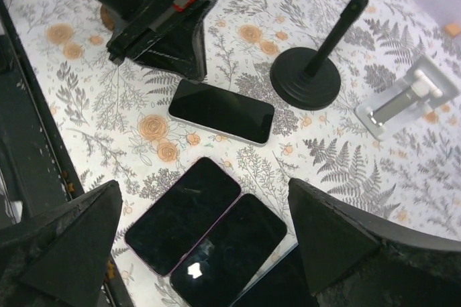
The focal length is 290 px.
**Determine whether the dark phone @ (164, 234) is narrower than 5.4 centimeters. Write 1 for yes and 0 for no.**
0

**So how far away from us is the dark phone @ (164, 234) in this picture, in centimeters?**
34 centimeters

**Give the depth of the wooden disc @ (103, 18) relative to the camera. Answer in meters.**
0.46 meters

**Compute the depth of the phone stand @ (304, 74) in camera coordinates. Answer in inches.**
18 inches

